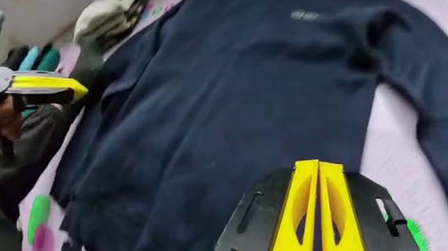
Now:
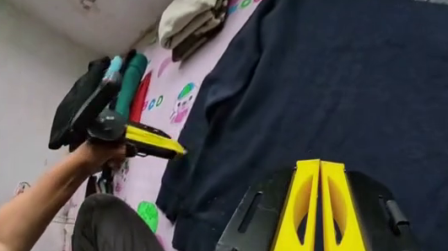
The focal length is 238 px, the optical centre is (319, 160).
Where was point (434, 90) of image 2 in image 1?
[287, 83]
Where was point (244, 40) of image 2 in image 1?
[145, 41]
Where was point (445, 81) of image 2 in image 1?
[298, 76]
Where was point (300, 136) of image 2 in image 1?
[174, 122]
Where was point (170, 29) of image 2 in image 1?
[85, 27]
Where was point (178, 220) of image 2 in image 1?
[68, 205]
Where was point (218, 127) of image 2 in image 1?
[110, 118]
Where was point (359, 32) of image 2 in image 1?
[239, 39]
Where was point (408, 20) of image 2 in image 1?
[281, 30]
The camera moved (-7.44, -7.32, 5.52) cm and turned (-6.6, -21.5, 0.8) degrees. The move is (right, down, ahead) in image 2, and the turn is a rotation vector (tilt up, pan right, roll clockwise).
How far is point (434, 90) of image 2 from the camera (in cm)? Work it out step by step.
Same point in image 1: (287, 83)
Lens distortion: too large to triangulate
Estimated depth ≈ 30.1 cm
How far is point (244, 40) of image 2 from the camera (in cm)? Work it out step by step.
Same point in image 1: (145, 41)
Lens distortion: too large to triangulate
Estimated depth ≈ 49.0 cm
